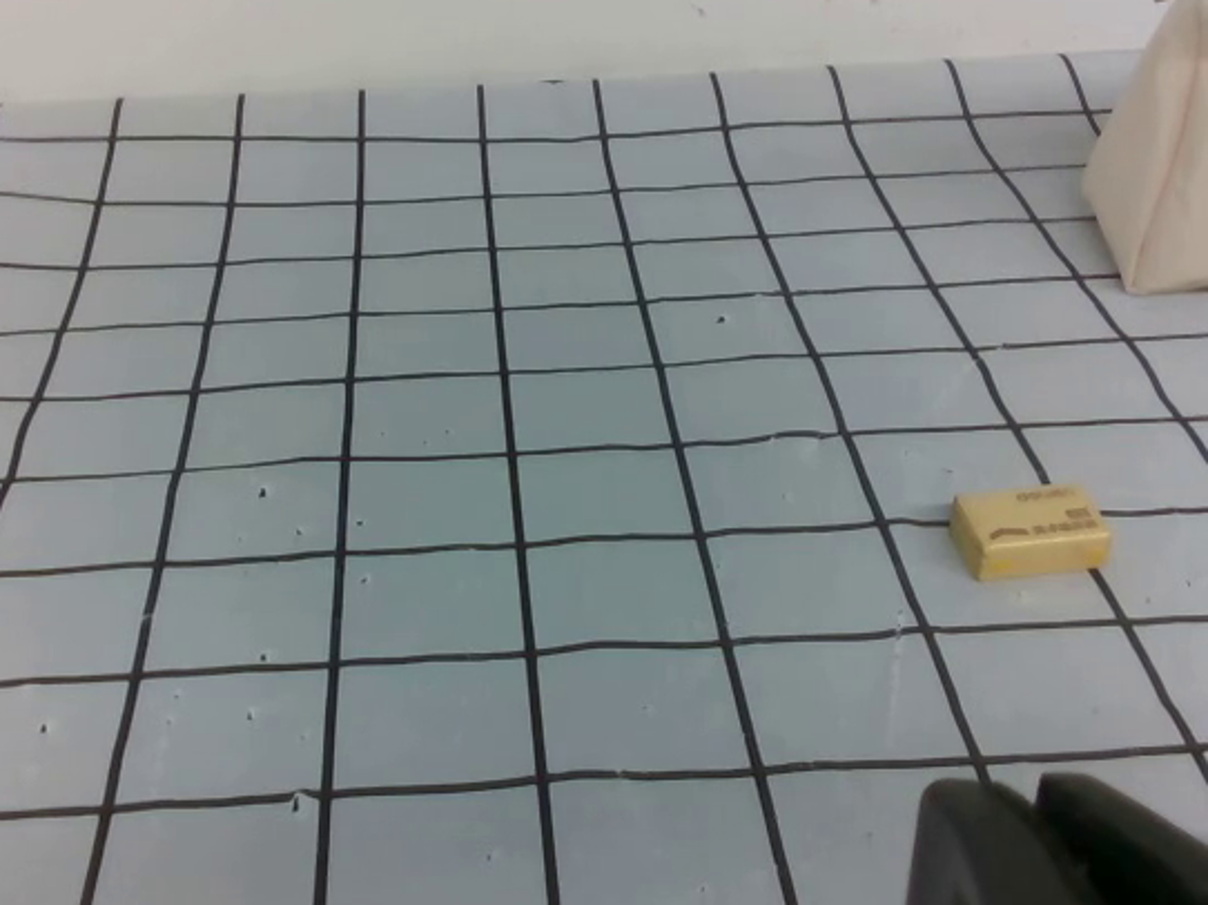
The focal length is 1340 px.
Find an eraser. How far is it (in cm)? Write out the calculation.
Position in the image: (1041, 529)
Edge pixels: (1025, 490), (1034, 574)
Size in pixels = √((1034 - 1025)² + (574 - 490)²) = 84 px
True size ≈ 2.2 cm
Distance = focal length · true size / size in pixels = 1340 · 2.2 / 84 = 35.1 cm
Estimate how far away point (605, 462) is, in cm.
38.8
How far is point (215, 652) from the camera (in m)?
0.34
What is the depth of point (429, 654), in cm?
33.3
